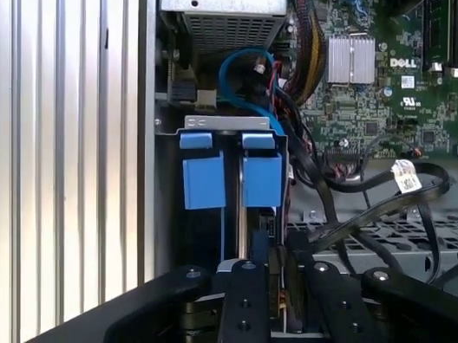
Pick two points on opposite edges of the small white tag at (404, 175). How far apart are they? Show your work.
Real span ≈ 1.3 cm
Edge pixels: (394, 180), (414, 171)
Span in pixels = √((414 − 394)² + (180 − 171)²) = 22 px
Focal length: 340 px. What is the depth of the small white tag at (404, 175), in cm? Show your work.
Distance from the camera = focal length × real span / span in pixels = 340 × 1.3 / 22 = 20.1 cm
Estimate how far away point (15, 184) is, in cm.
32.0
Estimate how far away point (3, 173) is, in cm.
31.9
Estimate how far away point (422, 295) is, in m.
0.092
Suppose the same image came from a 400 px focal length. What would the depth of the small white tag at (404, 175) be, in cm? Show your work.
Distance from the camera = focal length × real span / span in pixels = 400 × 1.3 / 22 = 23.6 cm
